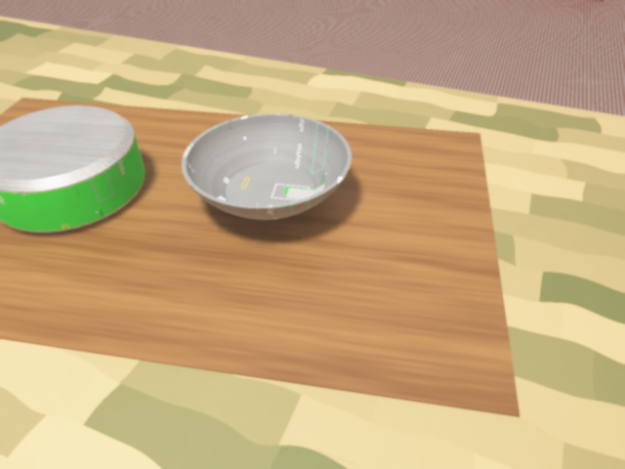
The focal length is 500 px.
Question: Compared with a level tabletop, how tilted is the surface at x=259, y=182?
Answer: 0°.

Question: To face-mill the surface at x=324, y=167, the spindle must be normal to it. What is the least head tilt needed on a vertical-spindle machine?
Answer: 45°.

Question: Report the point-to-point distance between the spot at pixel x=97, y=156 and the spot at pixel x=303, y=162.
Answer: 0.114m.

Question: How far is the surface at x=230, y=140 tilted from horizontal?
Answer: 53°.

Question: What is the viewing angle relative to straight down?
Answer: 48°.

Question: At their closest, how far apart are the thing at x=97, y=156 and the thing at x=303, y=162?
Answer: 0.031m.

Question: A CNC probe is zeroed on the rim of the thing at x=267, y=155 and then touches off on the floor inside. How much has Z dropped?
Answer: 0.023m.

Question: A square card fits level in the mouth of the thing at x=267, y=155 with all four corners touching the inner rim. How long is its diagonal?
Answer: 0.087m.

